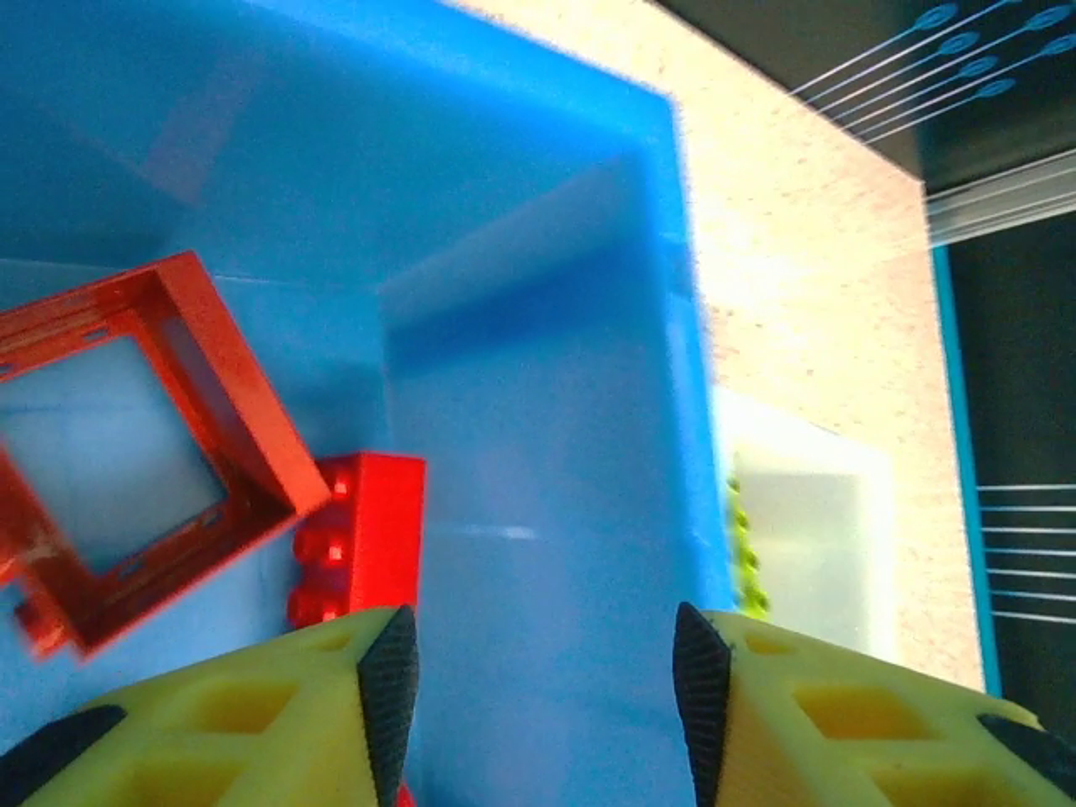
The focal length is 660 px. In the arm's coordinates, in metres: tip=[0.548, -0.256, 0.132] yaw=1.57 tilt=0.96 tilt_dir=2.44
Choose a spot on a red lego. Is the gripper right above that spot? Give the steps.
Red lego: pixel (357, 547)
Going straight down, the gripper lands at: (268, 592)
Gap right in the picture ≈ 0.010 m
Gap up in the picture ≈ 0.012 m
Picture right, in the arm's axes = (cos(yaw), sin(yaw)) = (cos(1.57), sin(1.57)) = (0.001, 1.000)
Picture up, in the arm's axes = (-sin(yaw), cos(yaw)) = (-1.000, 0.001)
Move = gap right · picture right + gap up · picture up = 0.010 · (0.001, 1.000) + 0.012 · (-1.000, 0.001) = (-0.012, 0.010) m
Goal = tip + move = (0.548, -0.256) + (-0.012, 0.010) = (0.536, -0.246) m
Length of the move = √((-0.012)² + 0.010²) = 0.016 m
Lined up (within 0.02 m)? 0.016 < 0.02, so yes
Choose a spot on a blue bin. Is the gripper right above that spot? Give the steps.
Blue bin: pixel (431, 209)
Going straight down, the gripper lands at: (268, 592)
Gap right in the picture ≈ 0.006 m
Gap up in the picture ≈ 0.087 m
Picture right, in the arm's axes = (cos(yaw), sin(yaw)) = (cos(1.57), sin(1.57)) = (0.001, 1.000)
Picture up, in the arm's axes = (-sin(yaw), cos(yaw)) = (-1.000, 0.001)
Move = gap right · picture right + gap up · picture up = 0.006 · (0.001, 1.000) + 0.087 · (-1.000, 0.001) = (-0.087, 0.006) m
Goal = tip + move = (0.548, -0.256) + (-0.087, 0.006) = (0.461, -0.250) m
Length of the move = √((-0.087)² + 0.006²) = 0.087 m
Lined up (within 0.02 m)? 0.087 ≥ 0.02, so no
